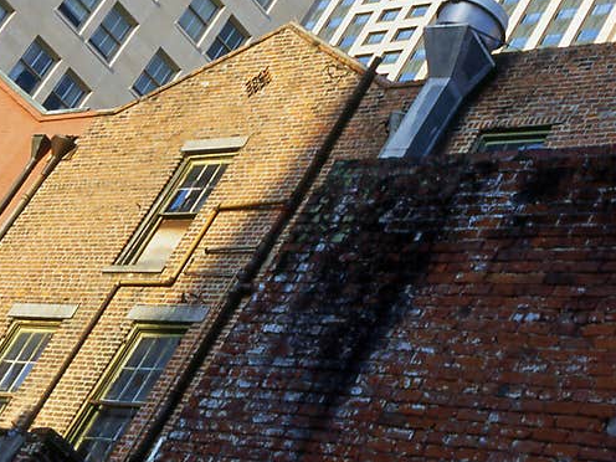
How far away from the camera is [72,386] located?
795 inches

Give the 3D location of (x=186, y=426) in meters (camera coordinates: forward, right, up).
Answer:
(8.88, -0.70, -1.14)

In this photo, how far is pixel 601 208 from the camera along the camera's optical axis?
8530mm

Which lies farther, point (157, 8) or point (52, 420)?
point (157, 8)

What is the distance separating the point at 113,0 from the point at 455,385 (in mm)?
47834

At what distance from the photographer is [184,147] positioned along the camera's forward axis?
22.8 metres

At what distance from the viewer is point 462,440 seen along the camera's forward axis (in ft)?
25.5

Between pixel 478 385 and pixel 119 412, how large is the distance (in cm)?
1197

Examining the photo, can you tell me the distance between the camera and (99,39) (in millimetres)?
54282

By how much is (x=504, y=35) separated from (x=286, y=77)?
3.36 meters

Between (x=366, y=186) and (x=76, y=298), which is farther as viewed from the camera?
(x=76, y=298)

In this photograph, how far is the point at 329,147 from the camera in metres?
20.7

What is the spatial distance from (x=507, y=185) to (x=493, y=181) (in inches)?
4.2

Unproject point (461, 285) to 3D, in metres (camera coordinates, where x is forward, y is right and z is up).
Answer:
(8.55, 0.86, -0.30)

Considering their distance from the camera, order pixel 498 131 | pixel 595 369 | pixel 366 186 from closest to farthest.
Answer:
pixel 595 369
pixel 366 186
pixel 498 131

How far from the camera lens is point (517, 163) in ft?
30.0

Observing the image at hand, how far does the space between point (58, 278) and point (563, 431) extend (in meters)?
15.9

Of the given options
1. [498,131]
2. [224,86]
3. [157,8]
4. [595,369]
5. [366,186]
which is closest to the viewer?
[595,369]

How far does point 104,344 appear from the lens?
20625 millimetres

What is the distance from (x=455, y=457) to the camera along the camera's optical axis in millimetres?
7714

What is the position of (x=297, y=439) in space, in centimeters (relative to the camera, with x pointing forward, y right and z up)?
(834, -6, -113)

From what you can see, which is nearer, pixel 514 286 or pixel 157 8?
pixel 514 286

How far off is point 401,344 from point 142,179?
48.5ft
